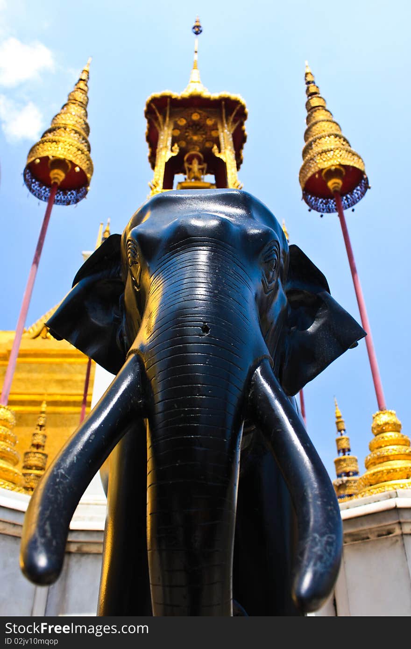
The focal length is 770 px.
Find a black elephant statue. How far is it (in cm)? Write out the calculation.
Pixel: (199, 417)
Edges: (193, 615), (206, 193)
Size in pixels = √((206 − 193)² + (615 − 193)²) = 422 px
Actual size ≈ 85.0 cm
Distance from the camera = focal length × actual size ÷ size in pixels = 770 × 85.0 ÷ 422 = 155.1 cm
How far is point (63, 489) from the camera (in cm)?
136.4
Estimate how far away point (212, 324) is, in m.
1.520
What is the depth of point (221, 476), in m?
1.434
